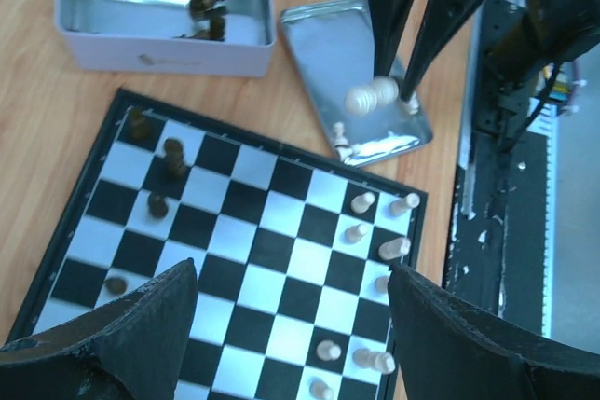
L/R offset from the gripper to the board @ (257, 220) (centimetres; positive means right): -3.4
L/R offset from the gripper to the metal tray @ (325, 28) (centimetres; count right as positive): 3.4
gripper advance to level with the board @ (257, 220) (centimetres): 15.2
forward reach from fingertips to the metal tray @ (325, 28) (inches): 15.0
